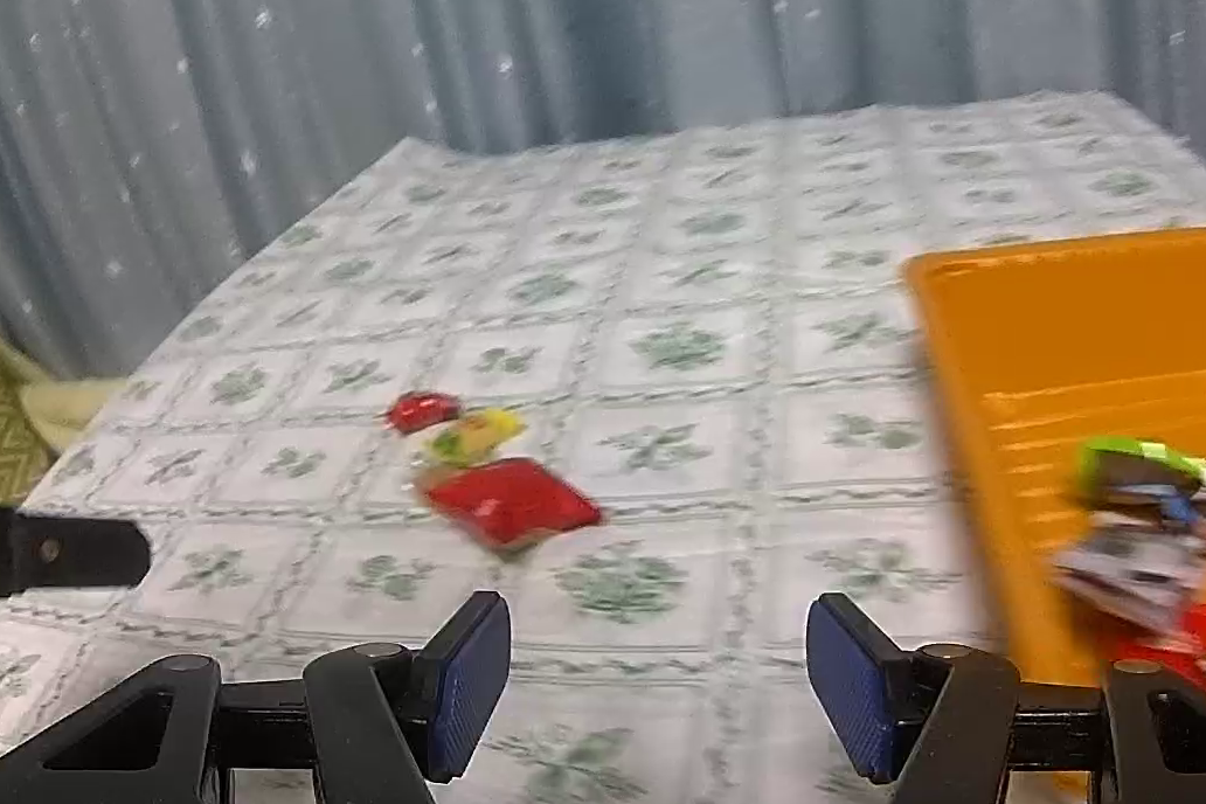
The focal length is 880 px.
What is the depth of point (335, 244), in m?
0.732
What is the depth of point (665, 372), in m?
0.452
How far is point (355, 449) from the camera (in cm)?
44.6
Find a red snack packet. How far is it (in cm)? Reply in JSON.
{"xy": [507, 503], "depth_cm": 33.8}
